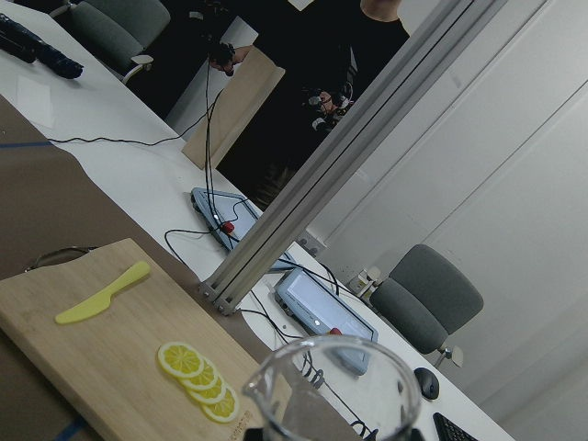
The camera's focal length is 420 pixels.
Between the spot at (383, 183) and the spot at (88, 228), the nearer to the camera turns out to be the spot at (88, 228).
From the viewpoint of this photo, the spot at (329, 70) is 116.7 centimetres away.
Looking through the camera, the spot at (554, 170) is about 223.4 centimetres away.
